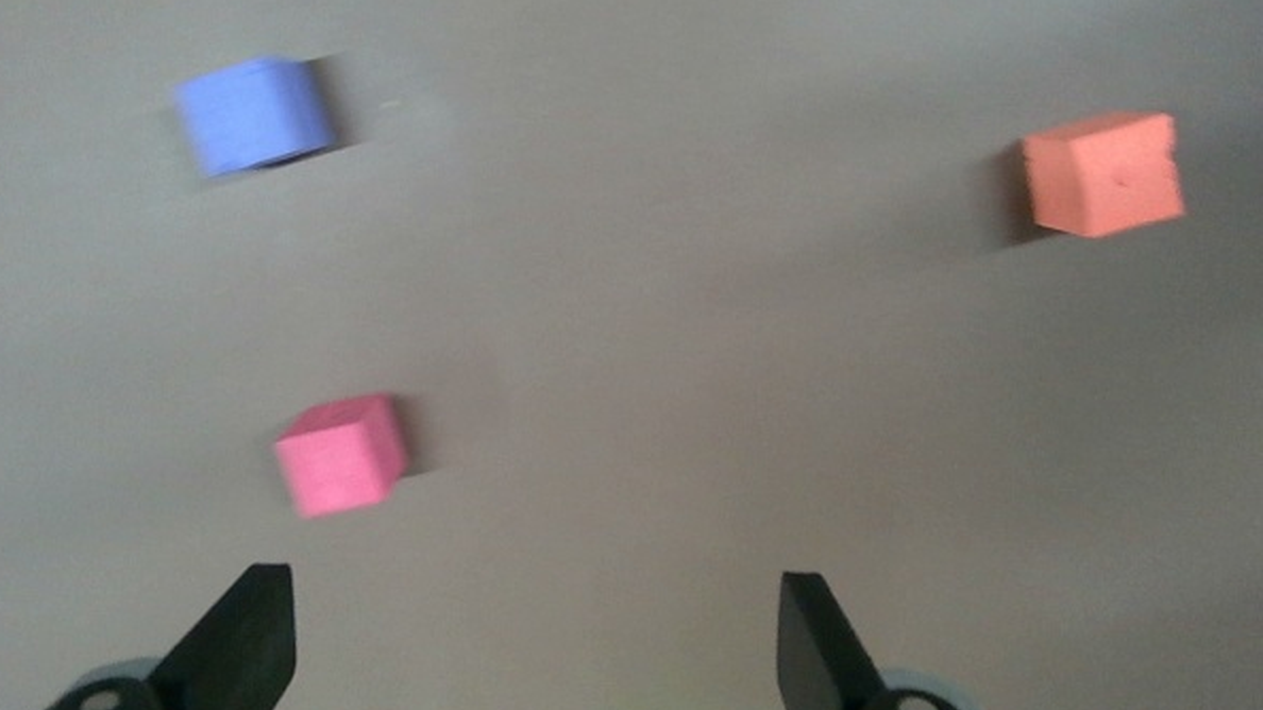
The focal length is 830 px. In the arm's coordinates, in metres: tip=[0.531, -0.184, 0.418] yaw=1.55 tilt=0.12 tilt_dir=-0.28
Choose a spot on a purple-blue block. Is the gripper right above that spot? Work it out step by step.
Purple-blue block: pixel (254, 115)
Spot straight below the gripper: (593, 273)
Gap right in the image ~ -0.203 m
Gap up in the image ~ 0.111 m
Image right, in the arm's axes = (cos(yaw), sin(yaw)) = (cos(1.55), sin(1.55)) = (0.021, 1.000)
Image up, in the arm's axes = (-sin(yaw), cos(yaw)) = (-1.000, 0.021)
Move = gap right * image right + gap up * image up = -0.203 * (0.021, 1.000) + 0.111 * (-1.000, 0.021) = (-0.115, -0.201) m
New position = tip + move = (0.531, -0.184) + (-0.115, -0.201) = (0.416, -0.385) m
Length of the move = sqrt((-0.115)**2 + (-0.201)**2) = 0.232 m
Lined up (within 0.02 m)? 0.232 >= 0.02, so no
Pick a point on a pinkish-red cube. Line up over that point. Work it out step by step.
Pinkish-red cube: pixel (343, 458)
Spot straight below the gripper: (593, 273)
Gap right in the image ~ -0.170 m
Gap up in the image ~ -0.116 m
Image right, in the arm's axes = (cos(yaw), sin(yaw)) = (cos(1.55), sin(1.55)) = (0.021, 1.000)
Image up, in the arm's axes = (-sin(yaw), cos(yaw)) = (-1.000, 0.021)
Move = gap right * image right + gap up * image up = -0.170 * (0.021, 1.000) + (-0.116) * (-1.000, 0.021) = (0.112, -0.172) m
New position = tip + move = (0.531, -0.184) + (0.112, -0.172) = (0.643, -0.356) m
Length of the move = sqrt(0.112**2 + (-0.172)**2) = 0.205 m
Lined up to begin with (within 0.02 m)? 0.205 >= 0.02, so no
